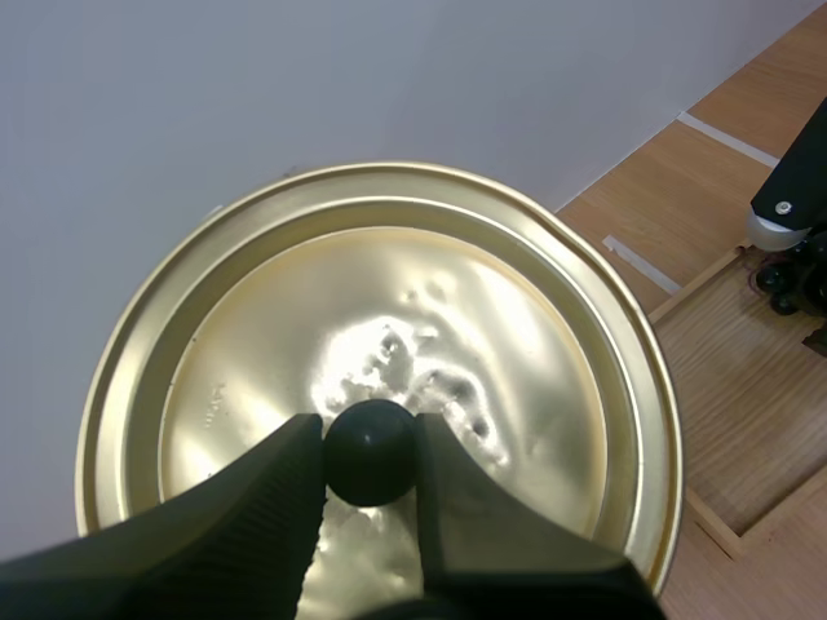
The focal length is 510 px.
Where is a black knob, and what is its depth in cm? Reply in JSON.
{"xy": [368, 442], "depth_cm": 12.1}
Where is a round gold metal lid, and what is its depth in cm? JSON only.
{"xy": [418, 284], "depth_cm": 16.3}
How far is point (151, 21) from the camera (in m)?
0.217
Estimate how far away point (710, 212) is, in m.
0.467
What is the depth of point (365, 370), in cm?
15.8
